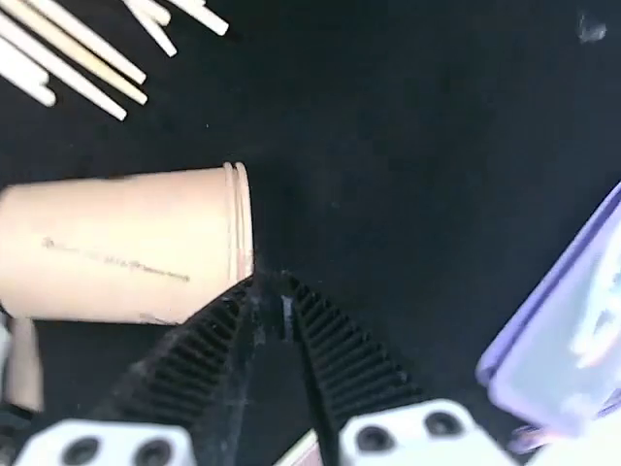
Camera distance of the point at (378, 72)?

Somewhere near 23.5 cm.

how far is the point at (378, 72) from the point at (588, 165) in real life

It comes to 18.4 cm.

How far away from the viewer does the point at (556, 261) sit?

Looks like 33.6 cm.

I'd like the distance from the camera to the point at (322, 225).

Approximately 25.6 cm.

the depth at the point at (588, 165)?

The camera is 31.4 cm from the point at (588, 165).

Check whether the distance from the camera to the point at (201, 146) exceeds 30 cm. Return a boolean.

False

